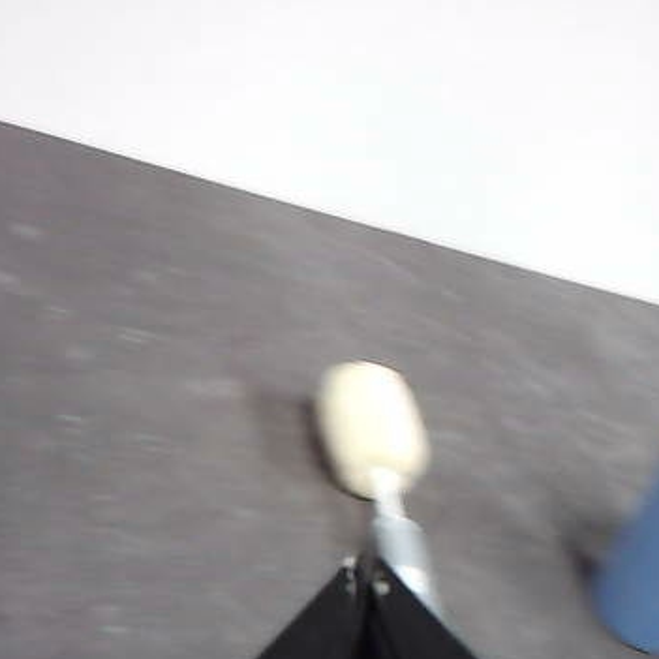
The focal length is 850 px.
fingertip-to-cup brush at (380, 457) lateral offset: 8 millimetres right
the cup brush at (380, 457) depth along approach from the gripper tips: 309 millimetres
